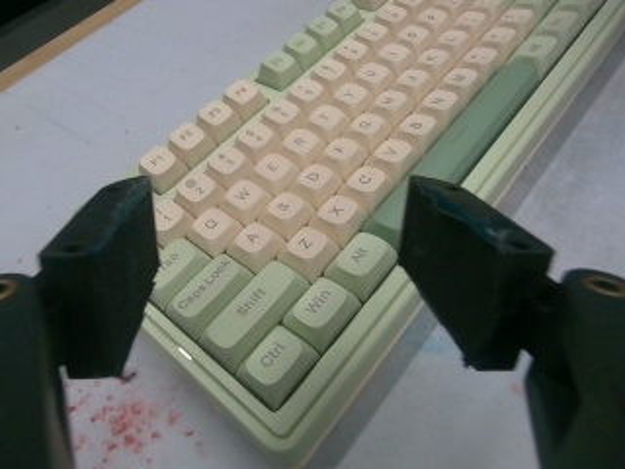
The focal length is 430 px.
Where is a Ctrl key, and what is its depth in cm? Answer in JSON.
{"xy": [276, 366], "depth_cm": 13.2}
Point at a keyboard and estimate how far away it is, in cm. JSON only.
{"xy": [411, 86], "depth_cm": 19.8}
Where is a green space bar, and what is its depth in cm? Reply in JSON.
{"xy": [448, 161], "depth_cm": 16.8}
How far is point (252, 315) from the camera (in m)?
0.144
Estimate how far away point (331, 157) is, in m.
0.181
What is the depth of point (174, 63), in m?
0.330
